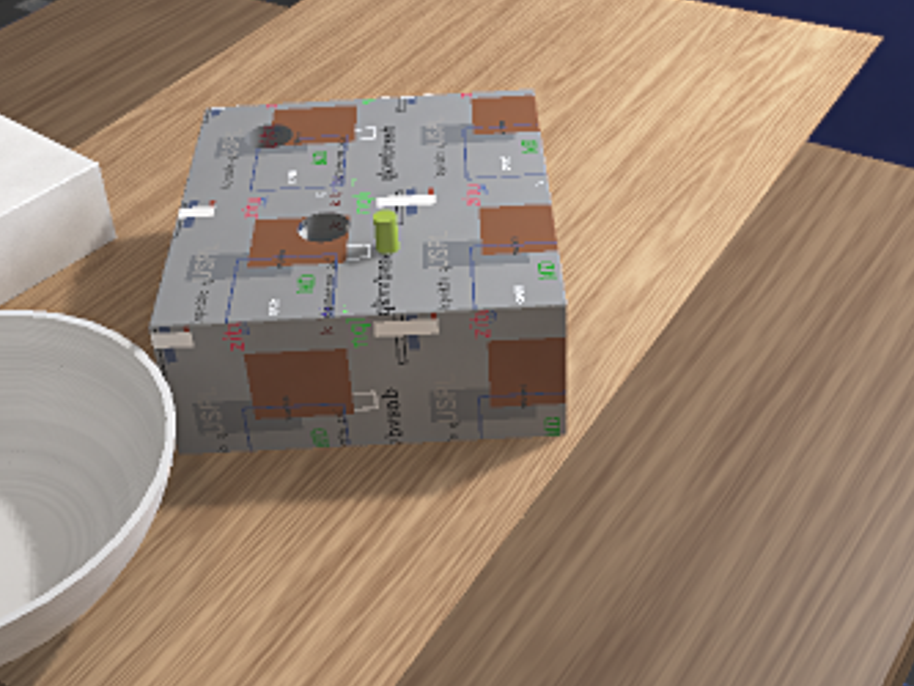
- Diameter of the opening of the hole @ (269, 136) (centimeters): 2cm
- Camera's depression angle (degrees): 39°
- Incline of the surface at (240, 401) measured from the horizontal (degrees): 90°
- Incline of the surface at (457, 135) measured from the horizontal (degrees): 0°
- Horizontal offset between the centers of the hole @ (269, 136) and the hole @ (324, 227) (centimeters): 8cm
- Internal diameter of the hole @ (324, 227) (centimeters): 2cm
